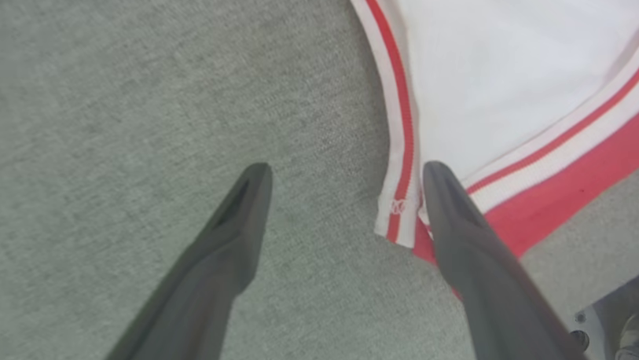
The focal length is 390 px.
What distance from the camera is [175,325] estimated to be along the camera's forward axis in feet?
0.23

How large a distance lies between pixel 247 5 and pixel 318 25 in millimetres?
24

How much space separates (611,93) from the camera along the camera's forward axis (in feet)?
0.42

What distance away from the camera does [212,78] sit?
0.427ft

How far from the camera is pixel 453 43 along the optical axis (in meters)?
0.12

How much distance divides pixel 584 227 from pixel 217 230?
0.507ft

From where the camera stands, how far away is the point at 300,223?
0.473ft

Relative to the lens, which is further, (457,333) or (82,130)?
(457,333)

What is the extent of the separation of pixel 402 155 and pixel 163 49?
0.283 ft

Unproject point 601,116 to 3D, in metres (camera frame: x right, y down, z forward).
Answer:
(0.103, -0.023, 0.129)

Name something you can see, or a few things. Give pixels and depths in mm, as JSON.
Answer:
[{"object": "garment", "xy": [529, 32], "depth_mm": 123}]

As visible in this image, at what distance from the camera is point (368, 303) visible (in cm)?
15.6

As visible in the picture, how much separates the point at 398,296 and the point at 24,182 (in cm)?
13.9

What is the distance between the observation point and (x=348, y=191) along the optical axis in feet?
0.47

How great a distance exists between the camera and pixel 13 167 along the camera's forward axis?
0.443 feet

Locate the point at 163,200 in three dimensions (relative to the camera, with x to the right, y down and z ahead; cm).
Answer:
(-5.3, 0.6, 13.9)

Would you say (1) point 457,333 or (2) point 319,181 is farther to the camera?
(1) point 457,333
